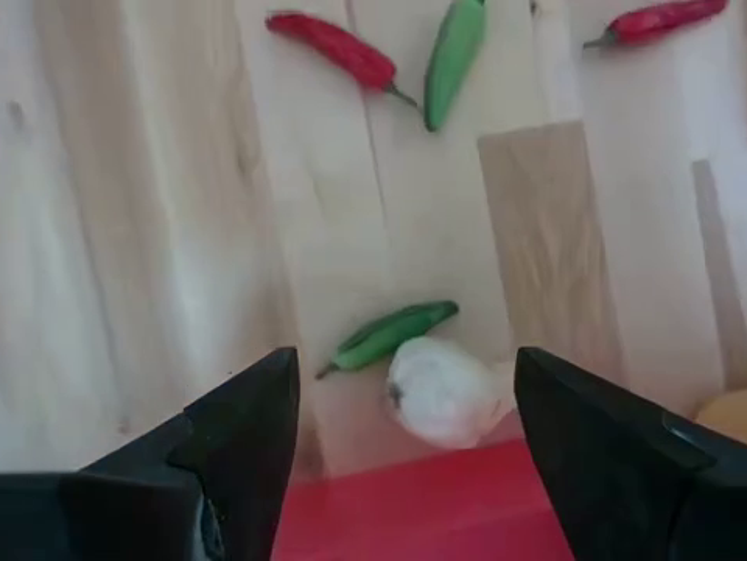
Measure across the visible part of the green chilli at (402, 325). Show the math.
True size ≈ 5.8 cm
Edge pixels: (324, 369), (446, 301)
Size in pixels = sqrt((446 - 324)^2 + (369 - 301)^2) = 140 px
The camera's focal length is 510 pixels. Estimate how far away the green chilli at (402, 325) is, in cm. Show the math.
Depth = focal length * true size / size in pixels = 510 * 5.8 / 140 = 21.1 cm
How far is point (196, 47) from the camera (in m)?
0.203
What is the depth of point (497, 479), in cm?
17.6
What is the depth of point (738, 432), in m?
0.184
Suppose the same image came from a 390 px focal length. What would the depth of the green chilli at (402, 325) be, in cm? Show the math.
Depth = focal length * true size / size in pixels = 390 * 5.8 / 140 = 16.2 cm
